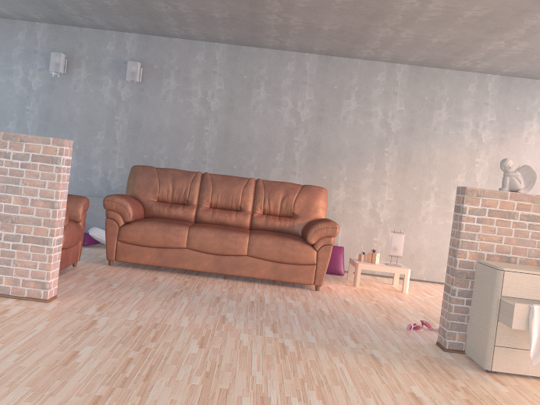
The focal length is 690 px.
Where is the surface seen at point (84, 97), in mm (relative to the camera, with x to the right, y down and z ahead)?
(-2162, -1229, 7989)

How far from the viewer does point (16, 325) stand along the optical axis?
3716mm

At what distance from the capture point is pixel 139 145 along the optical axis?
316 inches

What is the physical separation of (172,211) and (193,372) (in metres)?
3.74

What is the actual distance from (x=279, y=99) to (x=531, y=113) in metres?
2.89

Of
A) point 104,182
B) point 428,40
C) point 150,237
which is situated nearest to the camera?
point 150,237

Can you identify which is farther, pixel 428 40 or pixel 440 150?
pixel 440 150

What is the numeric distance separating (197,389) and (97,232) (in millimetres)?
4773

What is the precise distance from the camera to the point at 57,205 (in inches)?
173

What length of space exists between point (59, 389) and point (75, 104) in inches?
225

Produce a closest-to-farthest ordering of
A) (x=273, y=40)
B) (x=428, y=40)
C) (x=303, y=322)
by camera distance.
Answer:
(x=303, y=322), (x=428, y=40), (x=273, y=40)

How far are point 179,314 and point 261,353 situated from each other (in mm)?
959

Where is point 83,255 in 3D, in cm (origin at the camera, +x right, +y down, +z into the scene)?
(-185, 53, 680)

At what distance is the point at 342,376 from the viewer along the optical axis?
3.54m

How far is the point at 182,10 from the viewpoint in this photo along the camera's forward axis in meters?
6.58

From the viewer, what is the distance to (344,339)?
4.42 meters

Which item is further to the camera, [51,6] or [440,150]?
[440,150]

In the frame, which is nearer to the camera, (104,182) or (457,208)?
(457,208)

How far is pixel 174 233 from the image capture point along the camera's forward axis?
6.30 meters

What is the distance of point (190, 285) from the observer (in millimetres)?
5807

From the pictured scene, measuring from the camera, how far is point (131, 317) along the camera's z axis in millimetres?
4269

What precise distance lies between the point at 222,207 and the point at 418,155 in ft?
8.24

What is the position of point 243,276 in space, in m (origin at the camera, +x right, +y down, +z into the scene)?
(-0.24, 0.68, 6.34)
